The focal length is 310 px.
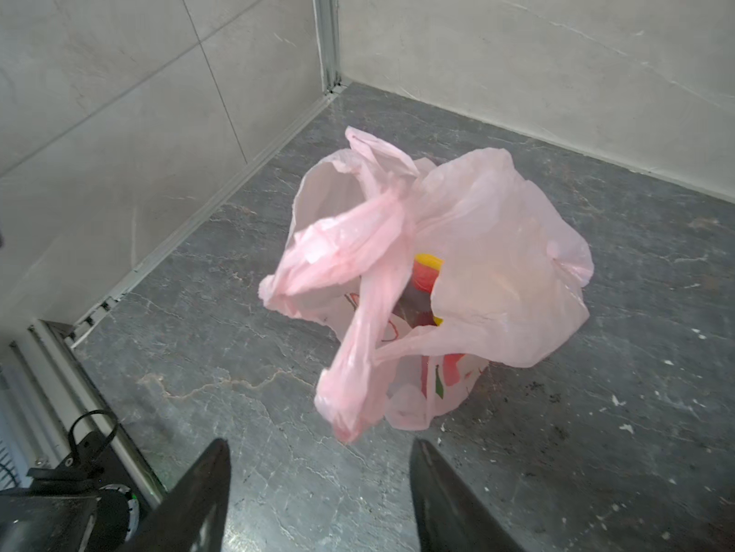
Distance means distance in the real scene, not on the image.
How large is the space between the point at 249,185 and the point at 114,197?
21.4 cm

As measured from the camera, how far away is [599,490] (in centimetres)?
33.0

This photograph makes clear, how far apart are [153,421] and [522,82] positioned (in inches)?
28.30

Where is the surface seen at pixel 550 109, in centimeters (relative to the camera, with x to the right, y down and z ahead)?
(29.0, -25.4, 55.2)

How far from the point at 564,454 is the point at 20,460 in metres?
0.620

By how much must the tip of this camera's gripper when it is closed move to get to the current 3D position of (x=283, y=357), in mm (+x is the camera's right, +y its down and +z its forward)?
(-95, 48, 294)

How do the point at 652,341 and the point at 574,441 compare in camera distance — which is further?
the point at 652,341

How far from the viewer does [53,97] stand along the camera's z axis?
326mm

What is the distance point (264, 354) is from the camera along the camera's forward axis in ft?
1.275

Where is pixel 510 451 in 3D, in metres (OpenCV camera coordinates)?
(0.142, 0.169, 0.343)

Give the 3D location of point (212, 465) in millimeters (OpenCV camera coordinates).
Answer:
(-40, 45, 74)

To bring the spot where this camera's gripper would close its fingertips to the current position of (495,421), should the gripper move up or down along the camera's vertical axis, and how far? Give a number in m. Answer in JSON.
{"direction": "down", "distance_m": 0.096}

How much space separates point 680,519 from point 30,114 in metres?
0.781

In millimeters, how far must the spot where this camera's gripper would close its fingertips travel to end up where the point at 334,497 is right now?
280

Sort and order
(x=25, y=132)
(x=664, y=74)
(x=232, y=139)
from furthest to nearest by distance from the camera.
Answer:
(x=232, y=139), (x=664, y=74), (x=25, y=132)

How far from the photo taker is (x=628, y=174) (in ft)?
1.707

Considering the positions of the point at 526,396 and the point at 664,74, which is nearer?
the point at 526,396

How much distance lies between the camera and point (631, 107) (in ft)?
1.647

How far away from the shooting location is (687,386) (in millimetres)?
378

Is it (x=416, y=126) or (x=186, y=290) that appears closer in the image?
(x=186, y=290)

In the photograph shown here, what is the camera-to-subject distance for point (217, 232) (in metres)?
0.488

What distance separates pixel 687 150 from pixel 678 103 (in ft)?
0.221

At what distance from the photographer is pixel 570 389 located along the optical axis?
374 millimetres

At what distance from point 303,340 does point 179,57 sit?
44.1 cm

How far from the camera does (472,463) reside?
33.7 centimetres

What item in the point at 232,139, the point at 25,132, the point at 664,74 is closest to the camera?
the point at 25,132

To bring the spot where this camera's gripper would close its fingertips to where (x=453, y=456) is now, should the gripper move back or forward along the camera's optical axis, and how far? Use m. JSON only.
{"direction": "forward", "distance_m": 0.247}
